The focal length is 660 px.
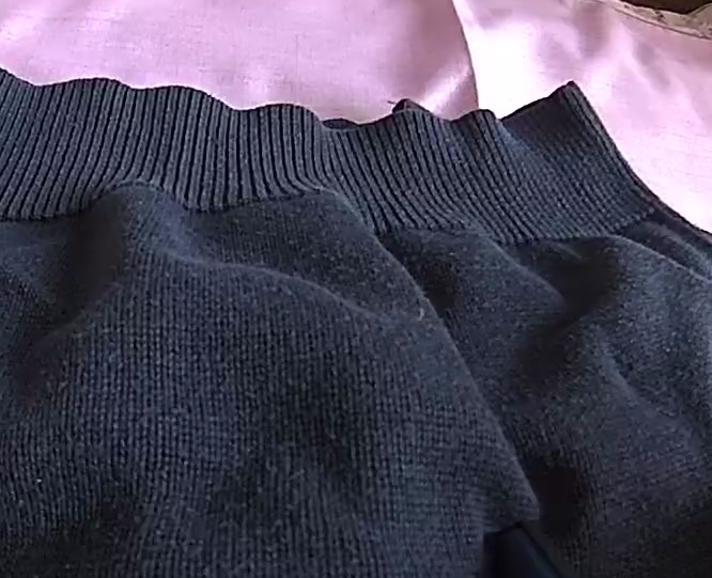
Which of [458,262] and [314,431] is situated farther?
[458,262]

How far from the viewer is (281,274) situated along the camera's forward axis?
0.123 meters

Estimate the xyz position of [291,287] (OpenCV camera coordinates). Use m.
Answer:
(-0.011, 0.000, 0.116)

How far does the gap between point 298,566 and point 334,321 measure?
42mm

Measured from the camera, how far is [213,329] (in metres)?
0.106

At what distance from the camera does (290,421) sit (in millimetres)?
97

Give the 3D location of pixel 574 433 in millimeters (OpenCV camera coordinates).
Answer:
(43, 26, 120)

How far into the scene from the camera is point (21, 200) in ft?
0.484

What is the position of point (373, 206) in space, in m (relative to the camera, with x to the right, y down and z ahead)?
(0.005, -0.022, 0.174)

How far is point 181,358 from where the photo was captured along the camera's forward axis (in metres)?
0.102

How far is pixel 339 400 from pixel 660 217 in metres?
0.160

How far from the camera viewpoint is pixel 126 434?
0.302 ft

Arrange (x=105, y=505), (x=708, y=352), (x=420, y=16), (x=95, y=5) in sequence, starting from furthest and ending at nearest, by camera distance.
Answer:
(x=420, y=16) > (x=95, y=5) > (x=708, y=352) > (x=105, y=505)

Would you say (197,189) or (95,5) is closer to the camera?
(197,189)

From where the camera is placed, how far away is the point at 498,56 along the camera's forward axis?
270 millimetres

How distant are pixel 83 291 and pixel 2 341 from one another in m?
0.018

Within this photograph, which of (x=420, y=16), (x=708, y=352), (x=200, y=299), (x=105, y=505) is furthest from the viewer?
(x=420, y=16)

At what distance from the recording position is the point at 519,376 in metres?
0.134

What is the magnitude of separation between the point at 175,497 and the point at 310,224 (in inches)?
2.84

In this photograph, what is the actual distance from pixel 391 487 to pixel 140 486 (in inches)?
1.43

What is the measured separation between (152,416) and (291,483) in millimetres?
24

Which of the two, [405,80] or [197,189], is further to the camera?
[405,80]

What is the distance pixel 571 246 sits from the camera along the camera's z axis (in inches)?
7.10
